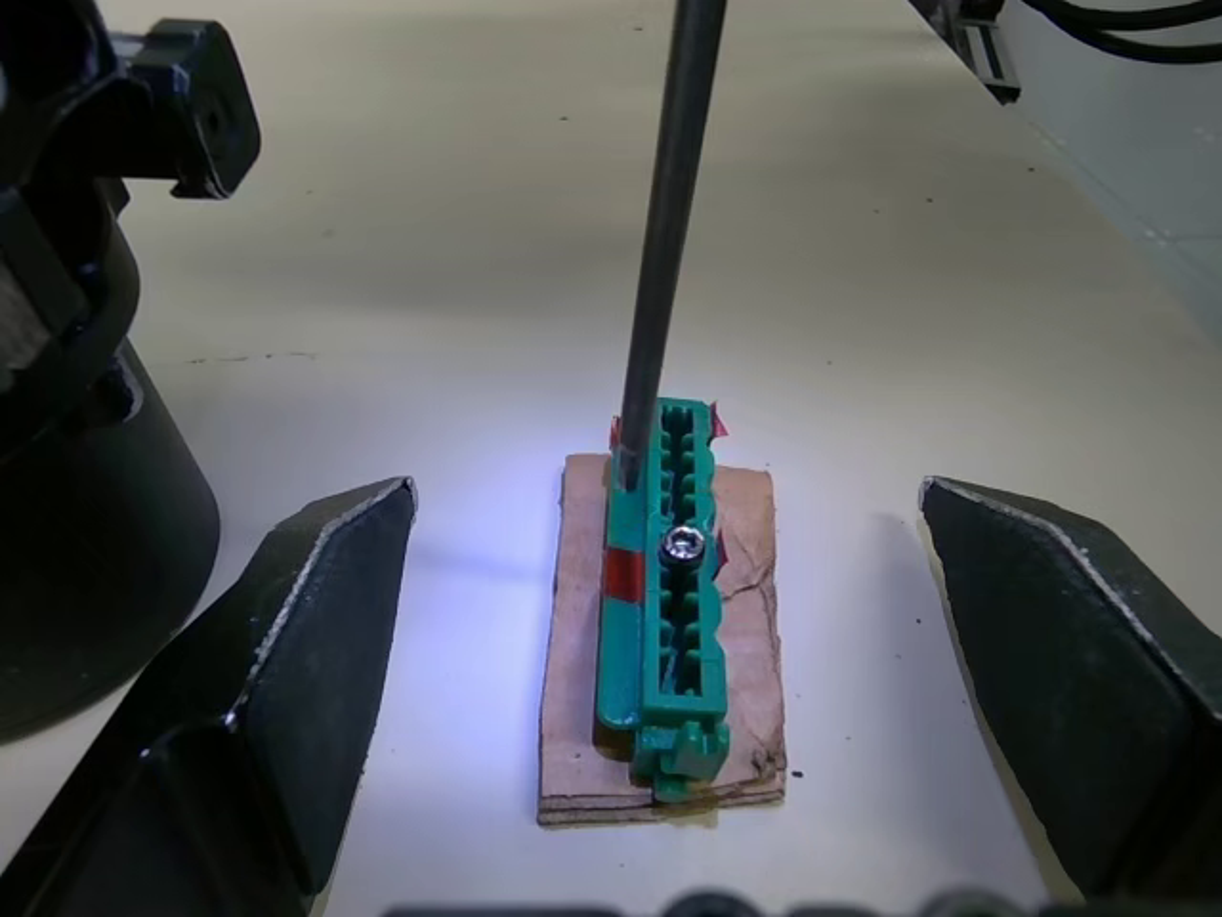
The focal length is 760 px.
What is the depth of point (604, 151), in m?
0.181
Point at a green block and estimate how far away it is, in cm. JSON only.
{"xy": [659, 650], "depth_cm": 8.3}
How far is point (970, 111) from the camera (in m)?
0.206
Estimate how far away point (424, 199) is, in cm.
16.4
